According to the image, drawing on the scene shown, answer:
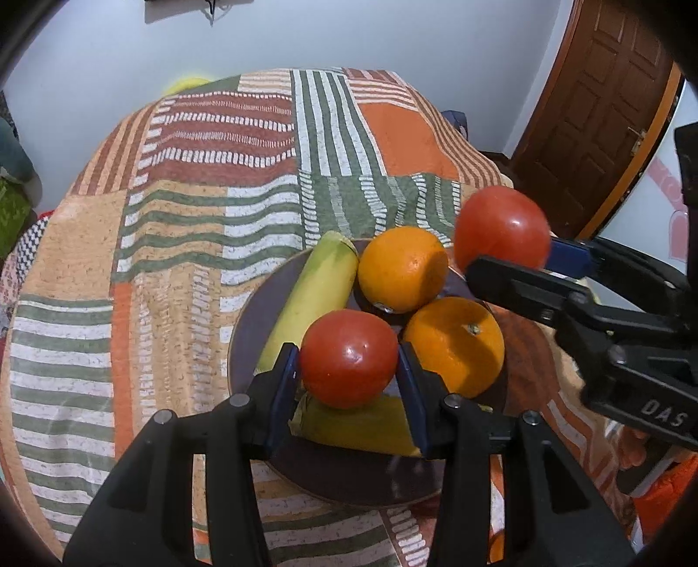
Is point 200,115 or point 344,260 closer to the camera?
point 344,260

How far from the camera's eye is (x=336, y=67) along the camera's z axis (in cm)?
41.4

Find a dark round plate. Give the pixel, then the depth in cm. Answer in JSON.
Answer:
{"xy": [248, 340], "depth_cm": 15.9}

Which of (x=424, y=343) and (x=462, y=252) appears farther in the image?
(x=424, y=343)

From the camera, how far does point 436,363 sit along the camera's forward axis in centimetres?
13.7

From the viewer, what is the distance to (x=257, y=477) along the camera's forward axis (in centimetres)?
12.2

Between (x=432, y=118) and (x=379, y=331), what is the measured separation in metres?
0.447

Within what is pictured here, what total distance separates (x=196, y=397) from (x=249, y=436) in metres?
0.101

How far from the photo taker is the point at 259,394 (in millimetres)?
78

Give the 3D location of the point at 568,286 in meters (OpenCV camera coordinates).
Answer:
(0.077, 0.002, 0.071)

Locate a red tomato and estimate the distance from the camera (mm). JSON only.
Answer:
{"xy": [346, 357], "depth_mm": 98}

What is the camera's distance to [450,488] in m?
0.043

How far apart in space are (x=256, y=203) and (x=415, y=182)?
0.590 ft

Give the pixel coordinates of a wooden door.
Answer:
(601, 109)

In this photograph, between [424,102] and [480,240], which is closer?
[480,240]

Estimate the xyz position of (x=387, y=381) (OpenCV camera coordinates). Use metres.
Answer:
(0.016, 0.042, 0.106)

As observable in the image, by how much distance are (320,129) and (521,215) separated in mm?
293

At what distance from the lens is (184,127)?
0.231 metres

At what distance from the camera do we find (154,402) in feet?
0.448

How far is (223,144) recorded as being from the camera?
249mm
